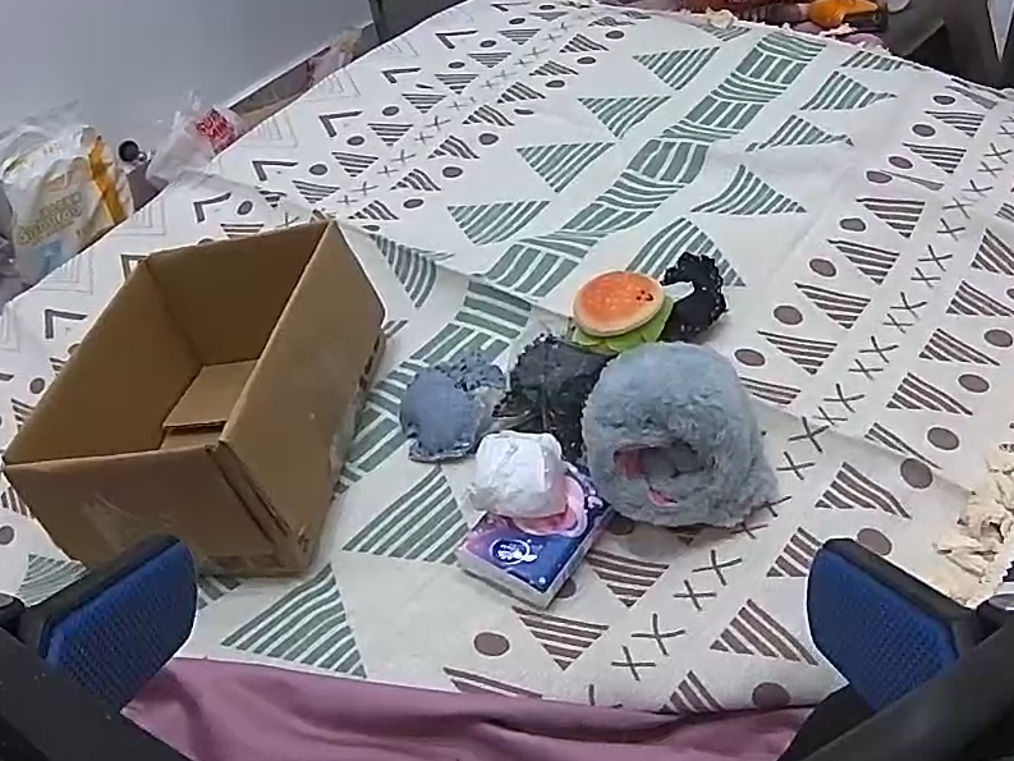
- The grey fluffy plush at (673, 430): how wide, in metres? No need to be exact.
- ~0.08 m
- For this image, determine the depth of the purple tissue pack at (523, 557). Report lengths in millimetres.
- ~436 mm
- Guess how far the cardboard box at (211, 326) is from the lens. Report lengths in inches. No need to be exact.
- ~25 in
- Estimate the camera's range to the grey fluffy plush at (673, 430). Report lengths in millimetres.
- ~418 mm
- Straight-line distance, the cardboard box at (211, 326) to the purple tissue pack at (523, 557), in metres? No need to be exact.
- ~0.30 m
